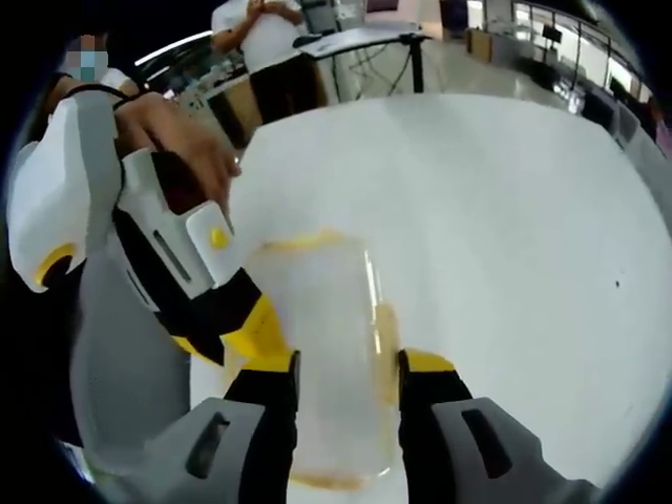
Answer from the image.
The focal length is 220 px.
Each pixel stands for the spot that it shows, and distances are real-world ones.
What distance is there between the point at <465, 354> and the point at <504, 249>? About 11.7 cm.
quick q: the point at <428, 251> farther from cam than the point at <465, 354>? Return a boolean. True
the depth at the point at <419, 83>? About 52.8 cm.
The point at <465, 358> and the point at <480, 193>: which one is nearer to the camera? The point at <465, 358>.
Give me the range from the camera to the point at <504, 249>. About 19.2 cm.
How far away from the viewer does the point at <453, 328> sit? About 17.3 cm.
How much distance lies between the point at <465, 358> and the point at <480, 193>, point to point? About 19.1 cm.
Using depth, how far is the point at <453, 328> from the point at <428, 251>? About 8.0 cm.
